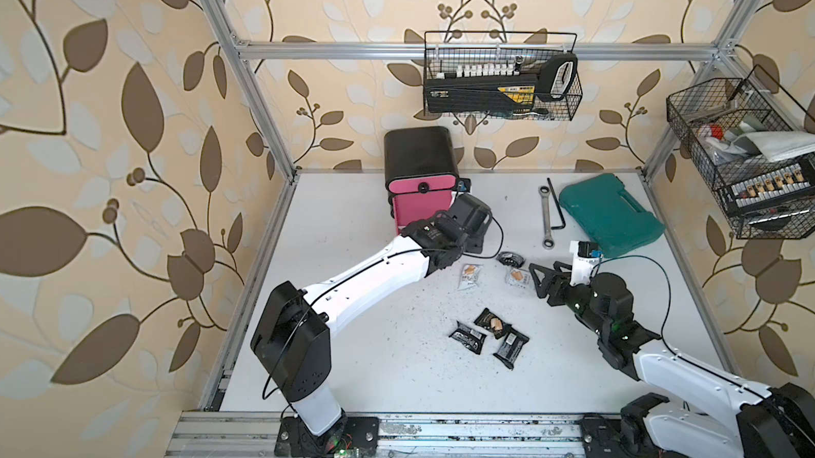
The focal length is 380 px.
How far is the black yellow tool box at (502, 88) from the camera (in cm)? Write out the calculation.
Edge pixels: (500, 63), (505, 112)
Physical size ≈ 10.9 cm
Size in pixels = sqrt((505 - 500)^2 + (112 - 63)^2) = 49 px
Distance from the camera = focal length * physical size / size in pixels = 380 * 10.9 / 49 = 84.5 cm
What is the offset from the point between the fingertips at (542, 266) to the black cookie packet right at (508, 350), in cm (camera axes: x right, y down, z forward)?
-7.5, 19.2, 0.0
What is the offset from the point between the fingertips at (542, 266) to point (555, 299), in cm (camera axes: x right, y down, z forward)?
0.3, 5.2, -9.6
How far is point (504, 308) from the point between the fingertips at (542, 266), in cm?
16.1
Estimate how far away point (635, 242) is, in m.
1.005
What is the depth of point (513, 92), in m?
0.839
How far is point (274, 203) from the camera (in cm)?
121.5
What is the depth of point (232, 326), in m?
0.958
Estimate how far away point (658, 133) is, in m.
1.149
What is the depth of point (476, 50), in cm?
91.5
